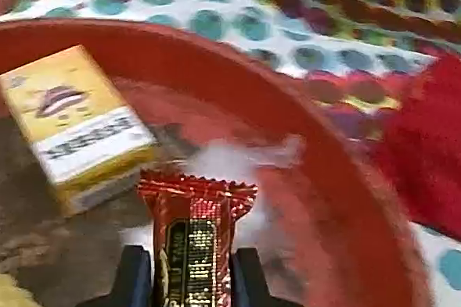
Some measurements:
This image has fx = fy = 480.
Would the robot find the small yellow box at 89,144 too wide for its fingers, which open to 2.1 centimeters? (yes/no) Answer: yes
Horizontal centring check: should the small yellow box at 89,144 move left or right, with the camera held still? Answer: right
